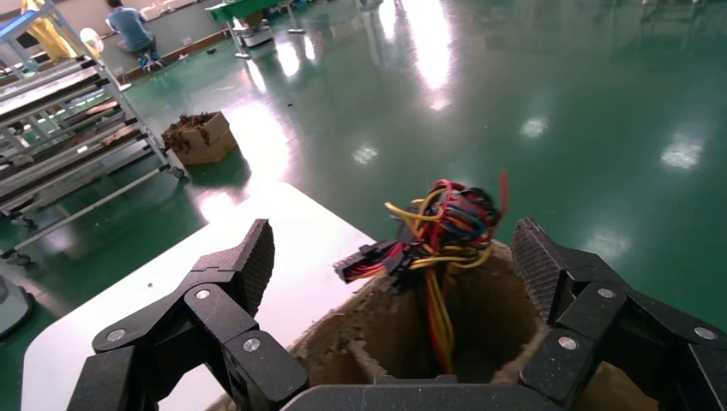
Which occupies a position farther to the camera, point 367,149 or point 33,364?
point 367,149

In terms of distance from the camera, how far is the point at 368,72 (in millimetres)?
3402

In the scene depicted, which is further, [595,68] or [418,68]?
[418,68]

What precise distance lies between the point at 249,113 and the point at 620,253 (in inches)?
117.16

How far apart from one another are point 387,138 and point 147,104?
348.9cm

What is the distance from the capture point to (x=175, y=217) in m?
2.307

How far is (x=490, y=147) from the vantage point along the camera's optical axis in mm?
2045

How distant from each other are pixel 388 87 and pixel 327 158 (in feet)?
3.284

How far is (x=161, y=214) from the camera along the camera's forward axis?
2375 mm

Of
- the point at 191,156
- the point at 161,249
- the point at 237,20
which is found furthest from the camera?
the point at 237,20

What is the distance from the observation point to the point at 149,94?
477.9cm

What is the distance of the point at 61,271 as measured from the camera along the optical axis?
84.84 inches

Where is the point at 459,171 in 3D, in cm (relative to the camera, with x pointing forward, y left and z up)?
(195.2, -49.0, 19.6)

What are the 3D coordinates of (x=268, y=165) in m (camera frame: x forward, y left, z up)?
(2.520, 0.655, 0.293)

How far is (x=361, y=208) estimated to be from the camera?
1.921 metres

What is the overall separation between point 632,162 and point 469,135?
2.676 ft

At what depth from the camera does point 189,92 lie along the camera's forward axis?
4392 mm

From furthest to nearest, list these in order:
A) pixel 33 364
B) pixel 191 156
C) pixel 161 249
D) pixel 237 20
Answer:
pixel 237 20 → pixel 191 156 → pixel 161 249 → pixel 33 364

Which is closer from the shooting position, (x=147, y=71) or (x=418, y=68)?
(x=418, y=68)

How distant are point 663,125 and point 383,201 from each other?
4.713 ft

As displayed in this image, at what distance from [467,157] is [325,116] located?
1.304 meters

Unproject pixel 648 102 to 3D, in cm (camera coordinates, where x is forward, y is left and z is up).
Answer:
(200.9, -153.4, 58.1)

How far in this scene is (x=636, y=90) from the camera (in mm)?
2122
